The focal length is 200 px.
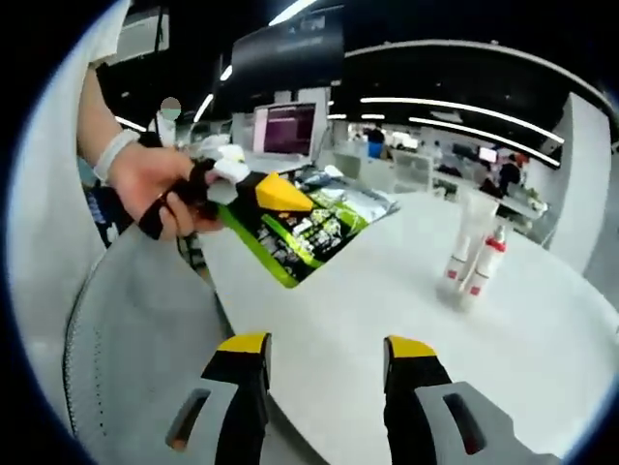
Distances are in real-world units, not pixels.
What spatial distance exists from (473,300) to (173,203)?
0.431m

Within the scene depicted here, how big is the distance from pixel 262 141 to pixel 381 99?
4638 millimetres

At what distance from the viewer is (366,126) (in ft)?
14.756

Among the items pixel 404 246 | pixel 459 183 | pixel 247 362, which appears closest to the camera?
pixel 247 362

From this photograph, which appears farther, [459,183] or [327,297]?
[459,183]

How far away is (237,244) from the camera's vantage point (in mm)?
434

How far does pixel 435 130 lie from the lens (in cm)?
382.0

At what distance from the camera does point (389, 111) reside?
411.3 centimetres

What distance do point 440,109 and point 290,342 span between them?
532.3cm

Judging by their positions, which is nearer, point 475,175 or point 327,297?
point 327,297

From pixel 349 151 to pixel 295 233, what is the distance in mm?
3325

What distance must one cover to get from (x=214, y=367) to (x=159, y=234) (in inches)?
6.80

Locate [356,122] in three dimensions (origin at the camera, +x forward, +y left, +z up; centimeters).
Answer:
(453.1, -86.0, 303.9)

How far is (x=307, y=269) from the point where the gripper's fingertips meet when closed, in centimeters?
4.3

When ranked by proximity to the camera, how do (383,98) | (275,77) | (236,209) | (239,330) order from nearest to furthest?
(236,209) → (239,330) → (275,77) → (383,98)

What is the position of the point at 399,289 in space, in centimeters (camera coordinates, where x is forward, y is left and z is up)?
(33.6, -13.6, -8.3)

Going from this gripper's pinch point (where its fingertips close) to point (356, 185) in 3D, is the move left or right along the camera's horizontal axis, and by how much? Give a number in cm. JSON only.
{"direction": "right", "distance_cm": 2.5}

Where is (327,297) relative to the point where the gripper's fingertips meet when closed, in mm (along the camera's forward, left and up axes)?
(184, 4, -32)

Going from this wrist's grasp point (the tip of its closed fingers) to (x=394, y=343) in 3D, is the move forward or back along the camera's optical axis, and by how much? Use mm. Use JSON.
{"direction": "back", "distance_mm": 36}

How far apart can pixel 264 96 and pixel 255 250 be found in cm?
80.0

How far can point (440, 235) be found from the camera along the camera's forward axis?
556 millimetres

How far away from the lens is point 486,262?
0.778 ft

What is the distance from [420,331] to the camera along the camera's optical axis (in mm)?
251

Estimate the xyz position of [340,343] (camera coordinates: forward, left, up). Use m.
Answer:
(0.237, -0.023, -0.128)

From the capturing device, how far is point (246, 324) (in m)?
0.251

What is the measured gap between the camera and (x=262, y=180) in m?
0.163
